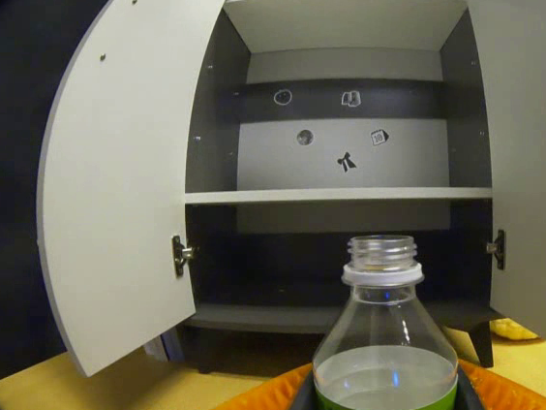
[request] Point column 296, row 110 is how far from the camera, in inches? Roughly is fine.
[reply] 28 in
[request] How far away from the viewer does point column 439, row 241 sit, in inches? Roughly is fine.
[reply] 23 in
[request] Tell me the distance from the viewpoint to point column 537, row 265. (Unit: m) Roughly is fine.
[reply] 0.24 m
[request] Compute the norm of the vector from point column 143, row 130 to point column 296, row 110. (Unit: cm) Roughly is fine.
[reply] 42 cm
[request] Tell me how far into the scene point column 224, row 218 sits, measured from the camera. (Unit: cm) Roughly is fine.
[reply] 63 cm
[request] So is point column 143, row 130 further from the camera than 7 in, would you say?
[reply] yes
